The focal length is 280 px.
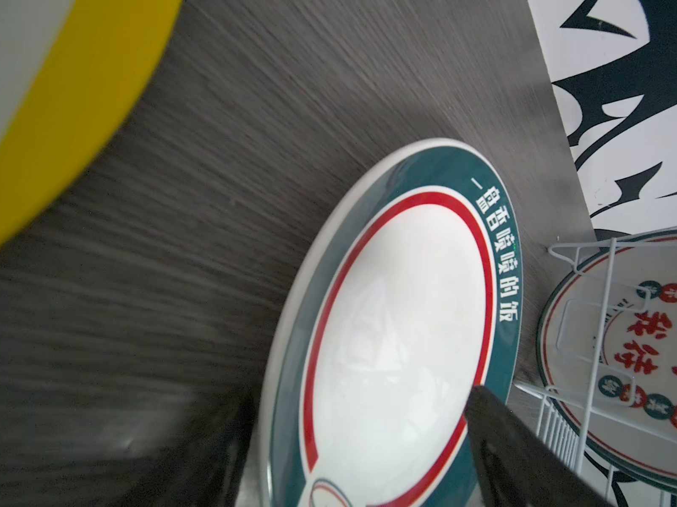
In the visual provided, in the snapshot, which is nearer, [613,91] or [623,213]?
[613,91]

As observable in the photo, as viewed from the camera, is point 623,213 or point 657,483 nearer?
point 657,483

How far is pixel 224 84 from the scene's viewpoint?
8.8cm

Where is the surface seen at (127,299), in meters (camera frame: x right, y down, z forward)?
(-0.056, 0.011, 0.079)

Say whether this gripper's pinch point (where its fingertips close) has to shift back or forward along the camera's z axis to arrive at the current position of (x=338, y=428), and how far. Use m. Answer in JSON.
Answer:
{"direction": "forward", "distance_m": 0.025}

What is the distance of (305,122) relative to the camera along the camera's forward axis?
0.106 m

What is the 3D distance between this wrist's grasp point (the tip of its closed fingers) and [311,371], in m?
0.021

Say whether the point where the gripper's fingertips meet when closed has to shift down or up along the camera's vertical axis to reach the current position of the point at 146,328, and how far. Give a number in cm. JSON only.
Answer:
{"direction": "up", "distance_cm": 2.8}

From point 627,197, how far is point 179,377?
2.168 ft

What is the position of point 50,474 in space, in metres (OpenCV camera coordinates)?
(-0.069, 0.050, 0.074)

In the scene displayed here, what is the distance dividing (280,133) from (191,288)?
0.185 feet

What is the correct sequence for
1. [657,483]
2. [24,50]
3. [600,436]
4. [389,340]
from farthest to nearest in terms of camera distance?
[600,436]
[657,483]
[389,340]
[24,50]

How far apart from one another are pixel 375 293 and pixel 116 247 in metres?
0.093

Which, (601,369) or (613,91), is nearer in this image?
(601,369)

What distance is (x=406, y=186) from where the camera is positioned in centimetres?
12.6

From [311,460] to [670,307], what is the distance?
33.0cm

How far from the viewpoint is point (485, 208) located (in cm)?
16.6

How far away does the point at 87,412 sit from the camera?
77 millimetres

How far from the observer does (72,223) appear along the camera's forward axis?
7.1 centimetres

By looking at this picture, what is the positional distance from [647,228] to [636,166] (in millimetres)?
214

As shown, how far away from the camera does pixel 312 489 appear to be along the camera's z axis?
11.0 cm

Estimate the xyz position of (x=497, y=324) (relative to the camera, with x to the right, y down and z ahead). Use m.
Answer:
(0.112, 0.047, 0.194)

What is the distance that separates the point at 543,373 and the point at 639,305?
0.107 meters

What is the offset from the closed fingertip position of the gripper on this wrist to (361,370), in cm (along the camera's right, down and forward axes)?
(0.5, 0.1, 3.1)

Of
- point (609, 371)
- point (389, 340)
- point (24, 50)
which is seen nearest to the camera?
point (24, 50)

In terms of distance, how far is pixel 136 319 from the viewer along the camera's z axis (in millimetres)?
81

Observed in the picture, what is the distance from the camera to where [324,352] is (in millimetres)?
114
